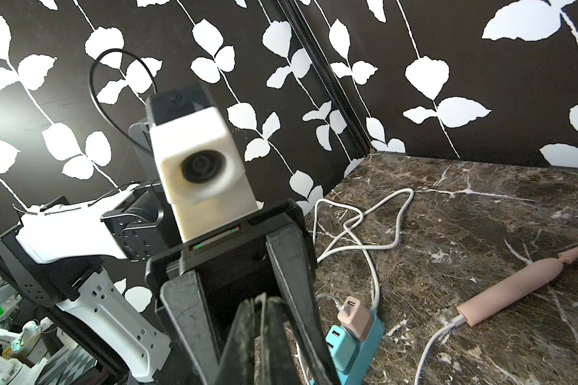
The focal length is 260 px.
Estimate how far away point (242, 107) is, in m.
0.779
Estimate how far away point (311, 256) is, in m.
0.175
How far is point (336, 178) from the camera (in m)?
0.908
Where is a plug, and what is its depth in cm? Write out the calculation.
Position in the image: (357, 322)
Opposite edges: (346, 329), (366, 308)
Apparent span = sqrt((366 - 346)^2 + (329 - 308)^2) = 29 px
Actual span ≈ 4.4 cm
Depth = focal length * actual span / apparent span = 260 * 4.4 / 29 = 39.4 cm
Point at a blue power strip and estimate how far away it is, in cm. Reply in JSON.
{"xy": [367, 347], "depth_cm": 39.2}
